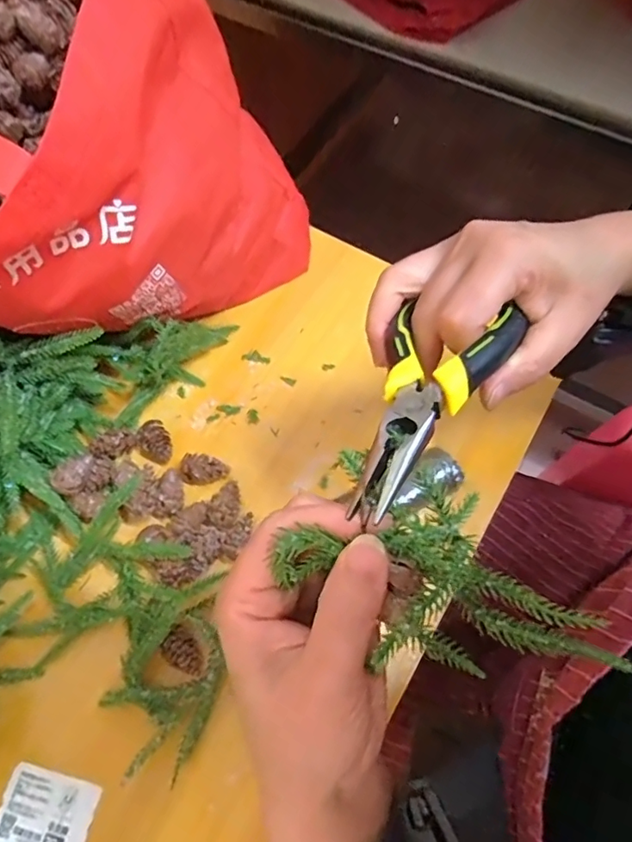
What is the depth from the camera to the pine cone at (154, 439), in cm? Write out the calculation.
Opposite edges: (154, 420), (154, 463)
Real size parallel to the image plane ≈ 3.3 cm
Size in the image = 463 - 420 = 43 px
Focal length ≈ 540 px
Distance from the camera = focal length × real size / size in the image = 540 × 3.3 / 43 = 41.4 cm
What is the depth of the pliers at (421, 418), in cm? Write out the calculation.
Opposite edges: (514, 304), (346, 517)
Real size parallel to the image plane ≈ 11.0 cm
Size in the image = √((514 - 346)² + (517 - 304)²) = 271 px
Distance from the camera = focal length × real size / size in the image = 540 × 11.0 / 271 = 21.9 cm
